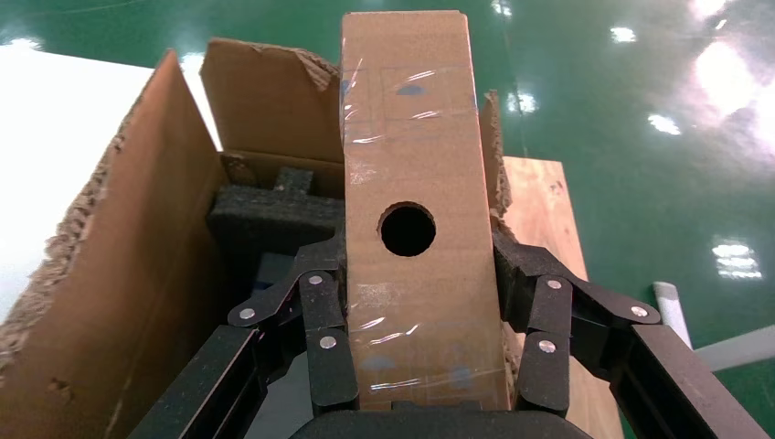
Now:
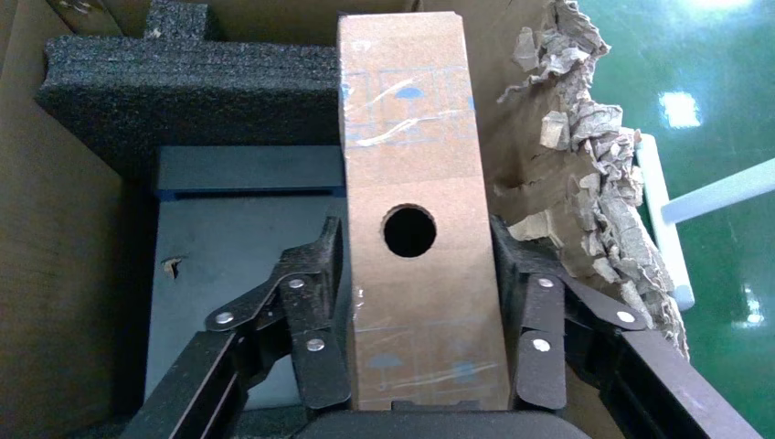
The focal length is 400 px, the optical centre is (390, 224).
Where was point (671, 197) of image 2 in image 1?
[696, 346]
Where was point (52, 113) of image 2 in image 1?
[210, 227]
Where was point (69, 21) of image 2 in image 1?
[230, 175]
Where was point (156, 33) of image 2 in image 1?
[281, 188]
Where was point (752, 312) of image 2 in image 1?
out of view
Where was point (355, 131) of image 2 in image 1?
moved
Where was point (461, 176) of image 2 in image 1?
moved
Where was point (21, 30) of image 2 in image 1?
[210, 182]
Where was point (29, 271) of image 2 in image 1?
[176, 323]
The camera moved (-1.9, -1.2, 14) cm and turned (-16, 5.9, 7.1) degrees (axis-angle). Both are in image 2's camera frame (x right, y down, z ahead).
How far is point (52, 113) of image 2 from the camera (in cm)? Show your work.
Match in image 1: (210, 227)
Lens distortion: small
Corrected for the turn = (210, 227) rotated by (16, -5.9, -7.1) degrees = (146, 137)
Shift in x = 146 − 52 = 94 px
Pixels from centre = 146 − 390 = -244 px
Depth = (focal length × move right − pixels from centre × move ahead) ÷ shift = (400 × (-1.9) − (-244) × 14) ÷ 94 = (-760 − (-3416)) ÷ 94 = 2656 ÷ 94 = 28.3 cm
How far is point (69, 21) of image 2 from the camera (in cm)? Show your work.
Match in image 1: (230, 175)
Lens distortion: small
Corrected for the turn = (230, 175) rotated by (16, -5.9, -7.1) degrees = (153, 75)
Shift in x = 153 − 69 = 84 px
Pixels from centre = 153 − 390 = -237 px
Depth = (focal length × move right − pixels from centre × move ahead) ÷ shift = (400 × (-1.9) − (-237) × 14) ÷ 84 = (-760 − (-3318)) ÷ 84 = 2558 ÷ 84 = 30.5 cm
